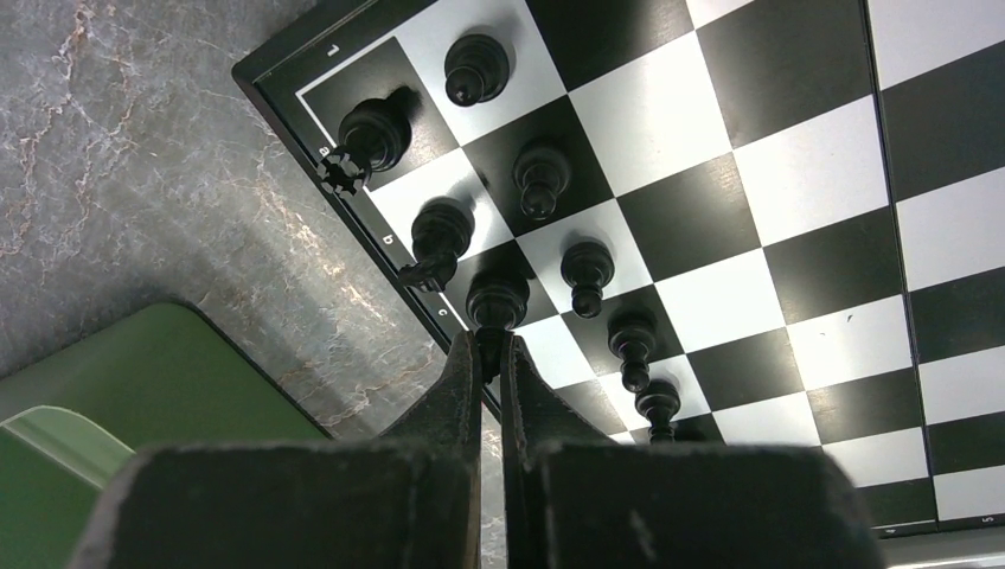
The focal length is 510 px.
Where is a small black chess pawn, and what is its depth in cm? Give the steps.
Location: (588, 263)
Edges: (570, 285), (613, 270)
Span in the image = sqrt((613 - 570)**2 + (285 - 270)**2) = 46 px
True span ~ 1.4 cm
Depth = focal length * true span / span in the image = 510 * 1.4 / 46 = 15.5 cm
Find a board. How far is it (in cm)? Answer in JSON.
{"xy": [776, 129], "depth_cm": 12.5}
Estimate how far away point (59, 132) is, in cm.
17.0
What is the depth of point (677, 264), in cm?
15.1
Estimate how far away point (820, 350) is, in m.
0.162
